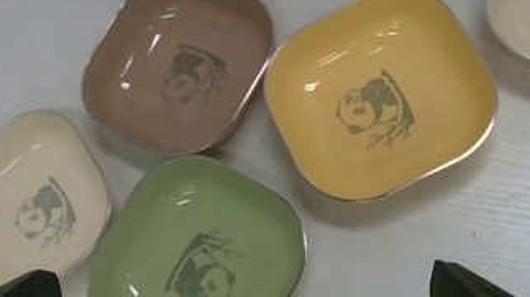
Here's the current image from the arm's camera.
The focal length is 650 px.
The way the green plate at [196, 266] must go, vertically in the frame, to land at the brown plate at [174, 69] is up.
From the jaws, the orange-yellow plate at [383, 94] is off to the right as seen in the photo.
Vertical direction of the green plate at [196, 266] from the orange-yellow plate at [383, 94] in the frame: down
The brown plate at [174, 69] is placed, relative to the orange-yellow plate at [383, 94], to the left in this shot.
